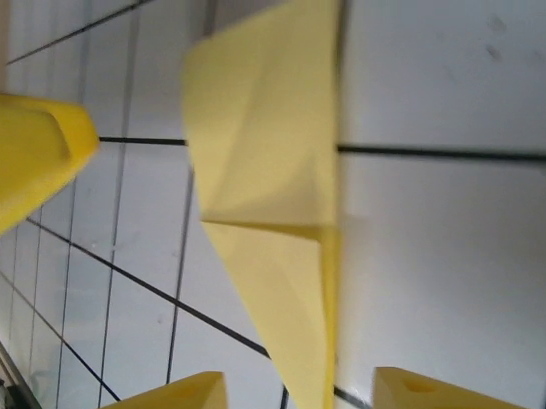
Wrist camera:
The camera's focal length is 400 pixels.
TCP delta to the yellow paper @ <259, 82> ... 0.017 m to the left, 0.057 m up, 0.147 m forward.
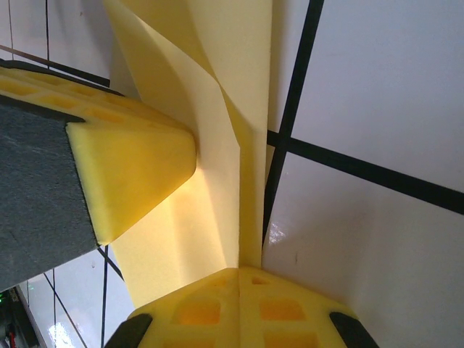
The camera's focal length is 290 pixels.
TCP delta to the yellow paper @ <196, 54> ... 0.014 m to the left, 0.067 m up, 0.031 m forward.
